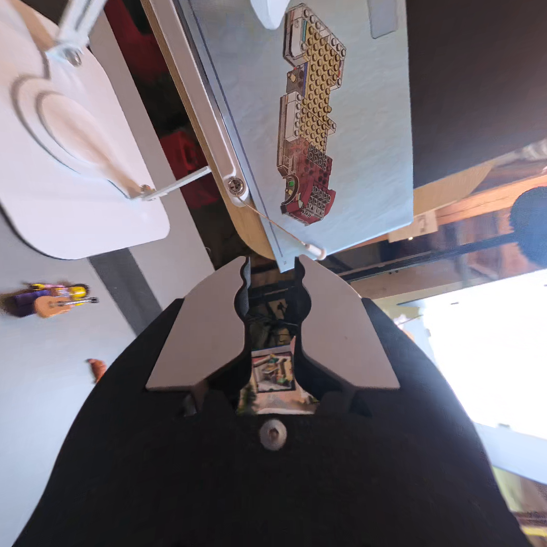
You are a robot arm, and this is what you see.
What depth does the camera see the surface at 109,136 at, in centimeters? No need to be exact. Roughly 26 cm from the viewpoint.
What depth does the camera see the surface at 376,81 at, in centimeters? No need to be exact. Roughly 15 cm from the viewpoint.
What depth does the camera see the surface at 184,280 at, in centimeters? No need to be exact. Roughly 33 cm from the viewpoint.
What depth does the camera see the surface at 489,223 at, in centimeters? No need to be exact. Roughly 269 cm from the viewpoint.
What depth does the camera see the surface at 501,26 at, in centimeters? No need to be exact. Roughly 16 cm from the viewpoint.
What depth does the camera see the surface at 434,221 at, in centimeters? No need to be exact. Roughly 236 cm from the viewpoint.
